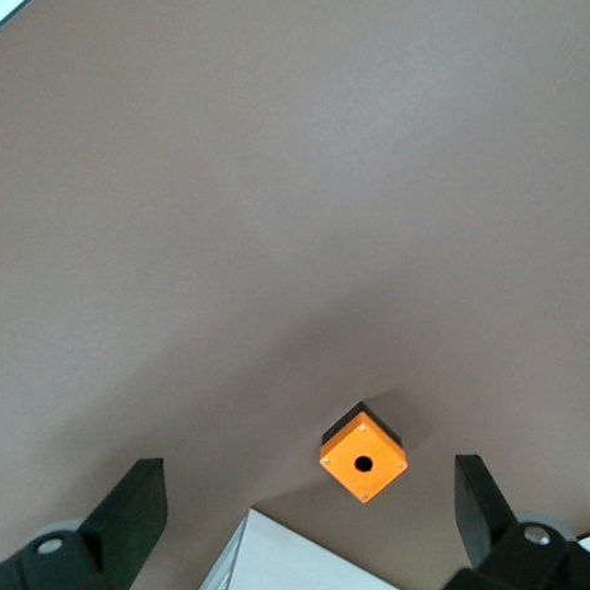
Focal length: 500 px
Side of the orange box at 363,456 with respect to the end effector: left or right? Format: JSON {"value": "right"}
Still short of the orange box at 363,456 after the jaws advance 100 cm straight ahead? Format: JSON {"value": false}
